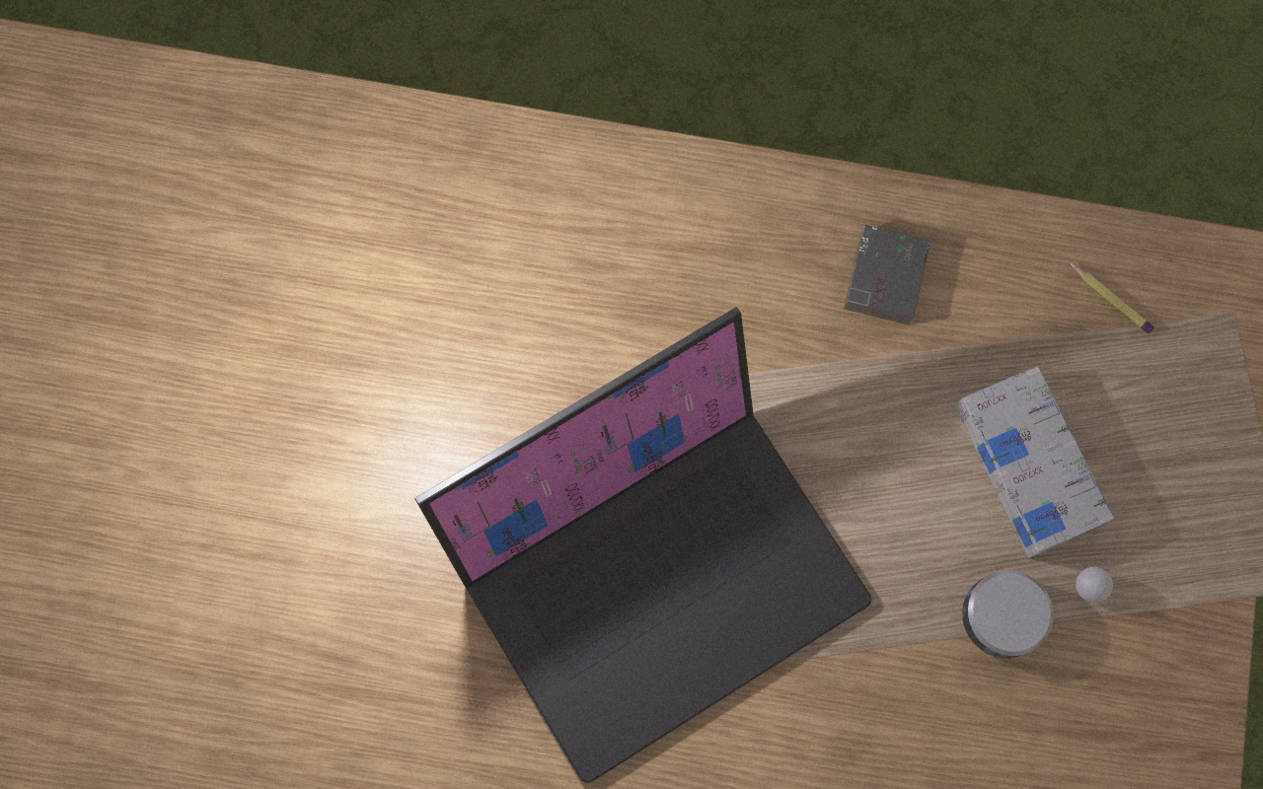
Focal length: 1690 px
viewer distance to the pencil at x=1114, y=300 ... 1.8 m
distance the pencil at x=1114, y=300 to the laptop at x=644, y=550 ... 0.6 m
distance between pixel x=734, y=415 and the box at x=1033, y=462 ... 0.3 m
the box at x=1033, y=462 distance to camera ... 1.7 m
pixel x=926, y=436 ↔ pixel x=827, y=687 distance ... 0.3 m
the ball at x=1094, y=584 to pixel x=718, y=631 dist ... 0.4 m
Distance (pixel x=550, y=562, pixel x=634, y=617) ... 0.1 m
